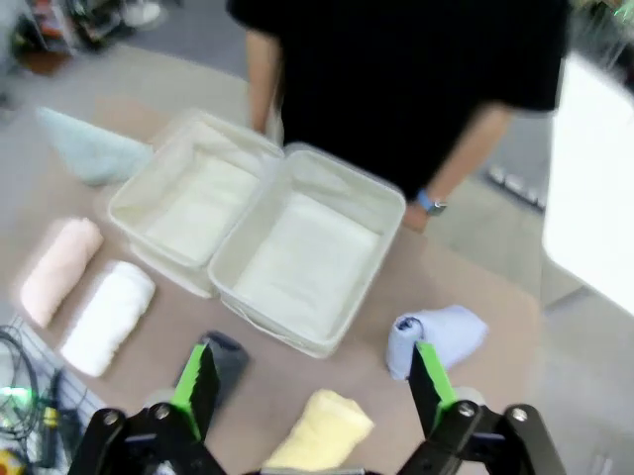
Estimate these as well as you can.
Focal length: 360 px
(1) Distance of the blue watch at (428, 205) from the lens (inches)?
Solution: 26.9 inches
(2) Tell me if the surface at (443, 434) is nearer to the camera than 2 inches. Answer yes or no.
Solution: no
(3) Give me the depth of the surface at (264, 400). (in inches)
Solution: 23.0 inches
